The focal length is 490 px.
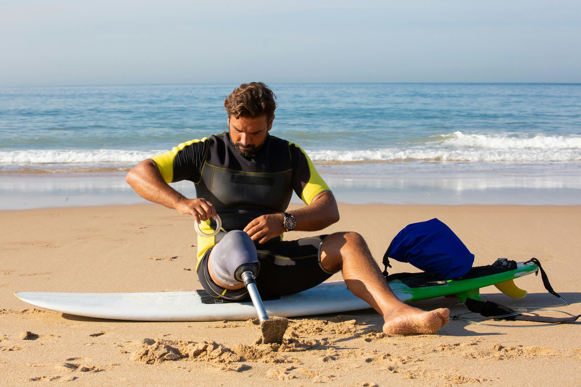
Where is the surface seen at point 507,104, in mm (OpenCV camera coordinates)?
(12488, -5118, 27953)

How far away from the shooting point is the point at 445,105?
90.5 feet

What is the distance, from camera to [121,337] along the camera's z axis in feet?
8.41

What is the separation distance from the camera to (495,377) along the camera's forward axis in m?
2.04

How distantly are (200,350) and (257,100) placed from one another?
136 cm

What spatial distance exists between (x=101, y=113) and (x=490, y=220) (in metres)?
19.0

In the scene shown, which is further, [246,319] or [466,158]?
[466,158]

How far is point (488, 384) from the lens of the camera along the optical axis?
1979mm

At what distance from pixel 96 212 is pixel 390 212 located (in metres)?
3.55

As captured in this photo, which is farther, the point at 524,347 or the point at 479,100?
the point at 479,100

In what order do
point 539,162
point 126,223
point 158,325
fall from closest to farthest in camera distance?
point 158,325, point 126,223, point 539,162

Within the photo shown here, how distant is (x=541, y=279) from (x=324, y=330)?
1.98m

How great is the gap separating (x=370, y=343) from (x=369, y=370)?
0.36 meters

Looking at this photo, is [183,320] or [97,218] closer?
[183,320]

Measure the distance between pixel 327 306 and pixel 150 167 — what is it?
4.42 ft

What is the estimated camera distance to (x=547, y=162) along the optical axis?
11.1 m

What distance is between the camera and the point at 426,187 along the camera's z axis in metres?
7.71

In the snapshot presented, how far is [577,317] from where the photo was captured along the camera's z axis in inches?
109

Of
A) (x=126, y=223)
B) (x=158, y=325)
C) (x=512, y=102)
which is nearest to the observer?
(x=158, y=325)

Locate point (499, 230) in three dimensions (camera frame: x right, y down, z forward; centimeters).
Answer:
(221, 39, 513)

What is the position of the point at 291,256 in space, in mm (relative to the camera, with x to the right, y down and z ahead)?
(8, 359, 2744)

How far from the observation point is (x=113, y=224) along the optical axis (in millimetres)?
5336

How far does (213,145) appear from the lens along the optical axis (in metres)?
2.94
